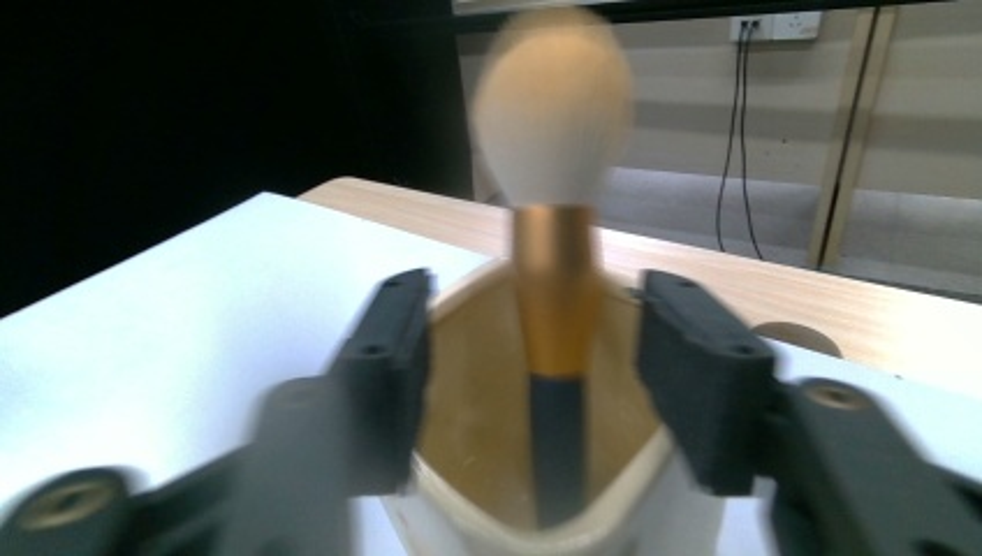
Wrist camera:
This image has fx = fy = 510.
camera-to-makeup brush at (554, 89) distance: 9.9 centimeters
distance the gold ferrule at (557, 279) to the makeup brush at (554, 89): 4.3 centimeters
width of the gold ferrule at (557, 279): 2.1 centimeters
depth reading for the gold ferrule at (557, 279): 11.9 centimeters
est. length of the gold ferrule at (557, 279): 4.3 centimeters
